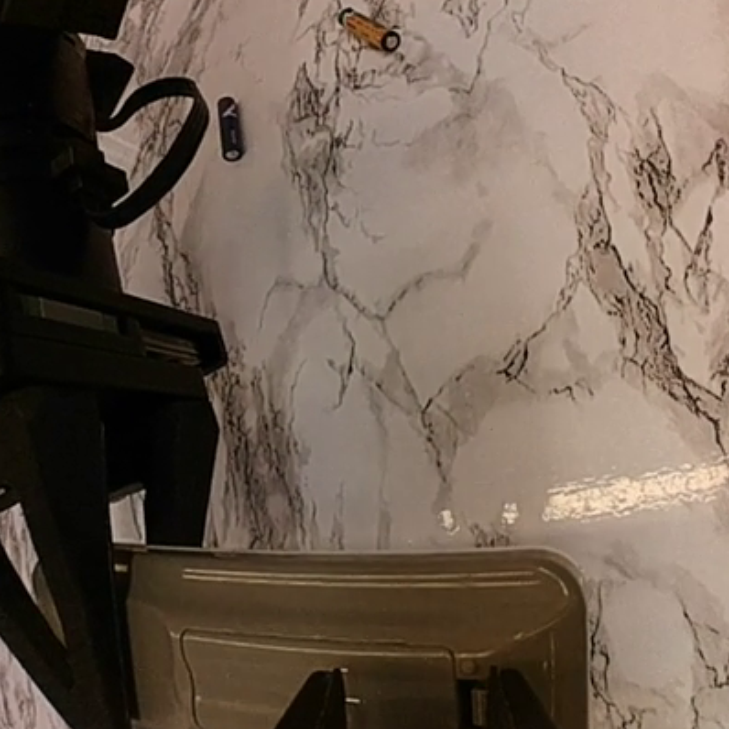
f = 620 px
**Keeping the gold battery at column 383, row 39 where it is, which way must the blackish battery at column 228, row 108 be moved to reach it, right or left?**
right

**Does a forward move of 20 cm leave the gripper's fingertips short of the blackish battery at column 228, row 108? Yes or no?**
yes

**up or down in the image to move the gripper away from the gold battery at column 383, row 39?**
down

